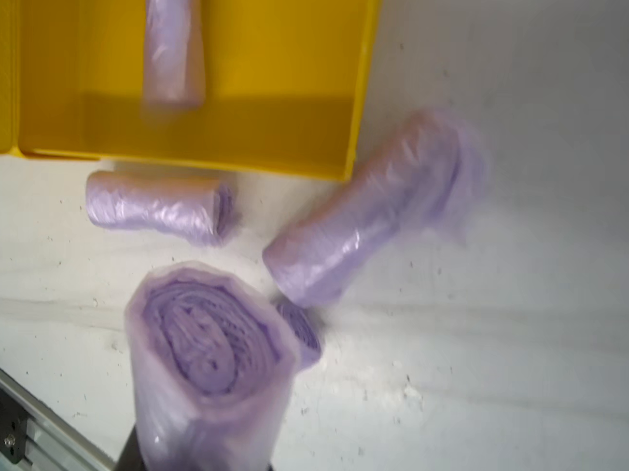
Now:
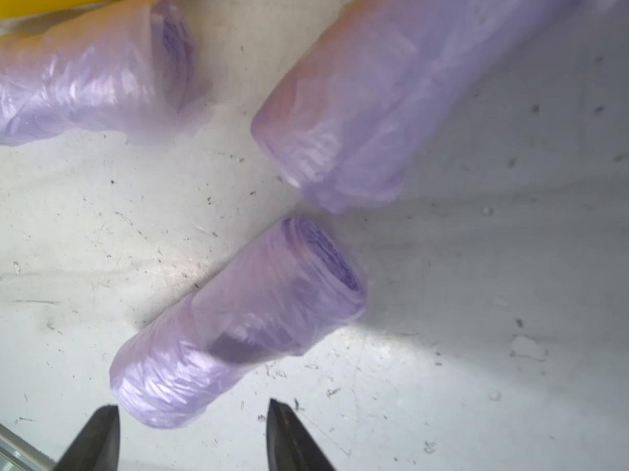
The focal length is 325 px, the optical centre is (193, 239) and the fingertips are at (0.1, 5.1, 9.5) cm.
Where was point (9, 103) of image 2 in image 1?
[121, 212]
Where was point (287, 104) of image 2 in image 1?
[280, 250]
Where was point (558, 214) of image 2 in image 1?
[424, 320]
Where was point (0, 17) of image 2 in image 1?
[111, 156]
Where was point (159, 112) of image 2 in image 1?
[211, 237]
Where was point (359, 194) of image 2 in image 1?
[315, 300]
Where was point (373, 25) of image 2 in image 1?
[322, 224]
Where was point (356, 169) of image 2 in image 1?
[312, 289]
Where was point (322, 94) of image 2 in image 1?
[297, 250]
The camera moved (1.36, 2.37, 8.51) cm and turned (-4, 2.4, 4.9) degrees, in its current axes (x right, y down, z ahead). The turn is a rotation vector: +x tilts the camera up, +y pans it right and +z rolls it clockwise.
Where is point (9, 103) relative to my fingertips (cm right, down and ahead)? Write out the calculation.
Same point in image 1: (121, 212)
Lens distortion: small
With the camera's turn undone = (121, 212) rotated by (4, -2.4, -4.9) degrees = (103, 196)
Parallax in x = 103 - 9 = 94 px
Pixels from centre = 103 - 193 = -90 px
Depth = (focal length · move right - pixels from centre · move ahead) / parallax = (325 · 1.36 - (-90) · 8.51) / 94 = (442 - (-765.9)) / 94 = 1207.9 / 94 = 12.9 cm
Right of the camera ≈ -7.3 cm
Down from the camera ≈ -5.0 cm
Offset = (right, down, depth) - fingertips = (-7.3, -5.0, 12.9) - (0.1, 5.1, 9.5) = (-7.4, -10.1, 3.4) cm
If I closed now, would that point be between the fingertips? no
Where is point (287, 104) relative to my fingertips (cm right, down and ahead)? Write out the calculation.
Same point in image 1: (280, 250)
Lens distortion: small, but non-square pixels can throw off triangulation
Depth by eye ≈ 8.8 cm
Right of the camera ≈ 2.6 cm
Down from the camera ≈ -3.4 cm
Offset = (right, down, depth) - fingertips = (2.6, -3.4, 8.8) - (0.1, 5.1, 9.5) = (2.5, -8.5, -0.7) cm
If I closed now, would that point be between the fingertips? no
